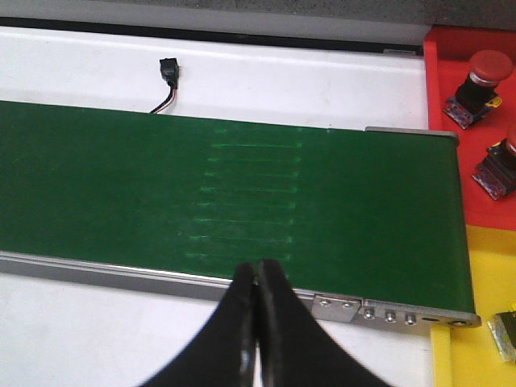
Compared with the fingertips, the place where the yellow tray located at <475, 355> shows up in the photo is lower.
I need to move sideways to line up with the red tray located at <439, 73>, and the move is 207 millimeters to the right.
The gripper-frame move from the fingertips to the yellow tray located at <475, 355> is 171 millimeters to the right, 169 millimeters down and 154 millimeters forward.
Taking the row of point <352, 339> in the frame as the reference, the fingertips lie above it.
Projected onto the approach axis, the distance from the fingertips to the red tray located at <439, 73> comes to 383 millimeters.
